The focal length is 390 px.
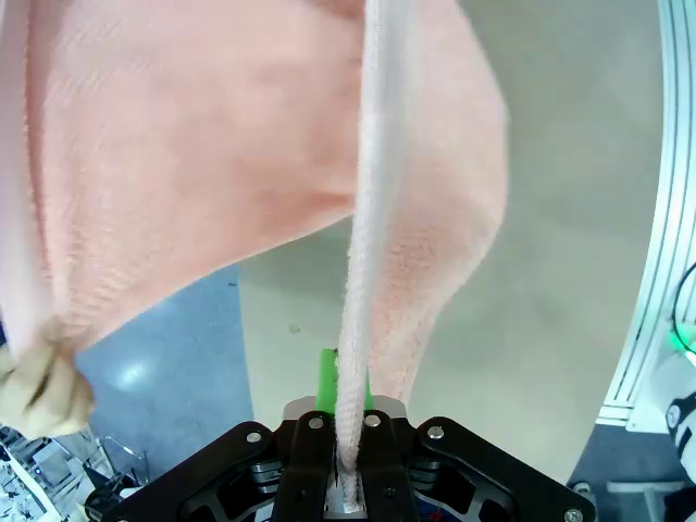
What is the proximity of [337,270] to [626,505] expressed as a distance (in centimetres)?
228.4

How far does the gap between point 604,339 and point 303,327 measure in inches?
17.62

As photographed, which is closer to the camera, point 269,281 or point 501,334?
point 501,334

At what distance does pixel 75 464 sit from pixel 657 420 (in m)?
5.353

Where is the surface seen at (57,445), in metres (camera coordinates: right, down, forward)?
(-3.613, 2.217, 3.581)

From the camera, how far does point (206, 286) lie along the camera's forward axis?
1859 millimetres

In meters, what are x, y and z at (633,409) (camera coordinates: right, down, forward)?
(0.555, 0.276, 0.587)

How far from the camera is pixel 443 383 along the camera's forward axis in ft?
1.828

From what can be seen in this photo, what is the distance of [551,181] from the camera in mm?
424

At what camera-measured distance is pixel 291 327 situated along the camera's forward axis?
2.036ft

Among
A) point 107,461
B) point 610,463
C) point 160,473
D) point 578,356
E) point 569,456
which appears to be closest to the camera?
point 578,356

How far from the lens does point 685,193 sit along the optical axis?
46.1 cm

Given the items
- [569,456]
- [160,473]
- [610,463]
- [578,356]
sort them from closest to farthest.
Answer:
[578,356] → [569,456] → [610,463] → [160,473]

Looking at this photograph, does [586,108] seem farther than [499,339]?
No

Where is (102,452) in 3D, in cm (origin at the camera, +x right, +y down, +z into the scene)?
(-243.1, 184.5, 307.4)

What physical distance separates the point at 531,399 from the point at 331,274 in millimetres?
350

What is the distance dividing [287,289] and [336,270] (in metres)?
0.092

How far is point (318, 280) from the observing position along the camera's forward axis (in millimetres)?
576

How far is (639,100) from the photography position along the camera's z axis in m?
0.350

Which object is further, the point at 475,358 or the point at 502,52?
the point at 475,358

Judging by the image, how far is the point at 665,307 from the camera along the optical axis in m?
0.523

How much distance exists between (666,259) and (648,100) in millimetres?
297

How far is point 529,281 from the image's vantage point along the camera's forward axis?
47.0 centimetres
